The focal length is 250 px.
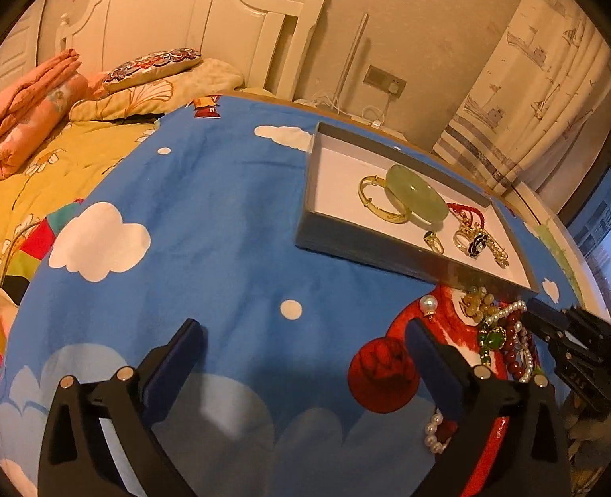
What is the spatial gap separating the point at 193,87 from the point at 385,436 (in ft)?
2.751

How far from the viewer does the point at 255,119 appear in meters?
0.279

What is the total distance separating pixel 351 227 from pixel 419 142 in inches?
44.42

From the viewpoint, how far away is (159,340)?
3.95 inches

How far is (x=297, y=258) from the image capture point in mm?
159

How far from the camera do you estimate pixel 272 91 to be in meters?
0.887

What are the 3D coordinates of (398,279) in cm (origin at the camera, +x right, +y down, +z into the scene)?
(7.0, 2.3, 17.4)

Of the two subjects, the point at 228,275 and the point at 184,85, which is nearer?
the point at 228,275

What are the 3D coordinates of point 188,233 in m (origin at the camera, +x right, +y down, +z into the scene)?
(-0.075, -0.010, 0.145)

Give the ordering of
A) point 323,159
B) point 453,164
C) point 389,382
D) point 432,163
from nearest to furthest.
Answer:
point 389,382
point 323,159
point 432,163
point 453,164

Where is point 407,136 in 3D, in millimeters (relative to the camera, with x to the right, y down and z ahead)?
(479, -529, 1004)

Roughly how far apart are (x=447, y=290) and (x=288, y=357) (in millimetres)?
147

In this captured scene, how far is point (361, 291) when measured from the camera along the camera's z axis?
157 mm

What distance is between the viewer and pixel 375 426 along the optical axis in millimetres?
101

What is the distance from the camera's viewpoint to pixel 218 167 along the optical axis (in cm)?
19.6

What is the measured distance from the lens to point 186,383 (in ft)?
0.302

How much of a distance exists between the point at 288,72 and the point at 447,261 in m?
0.973

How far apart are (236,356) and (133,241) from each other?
96mm

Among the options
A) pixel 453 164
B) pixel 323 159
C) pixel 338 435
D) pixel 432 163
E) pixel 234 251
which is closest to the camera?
pixel 338 435

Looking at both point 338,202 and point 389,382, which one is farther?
point 338,202

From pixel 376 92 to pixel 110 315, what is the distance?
1.126 meters

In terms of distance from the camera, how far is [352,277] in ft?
0.534

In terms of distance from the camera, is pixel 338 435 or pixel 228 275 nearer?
pixel 338 435
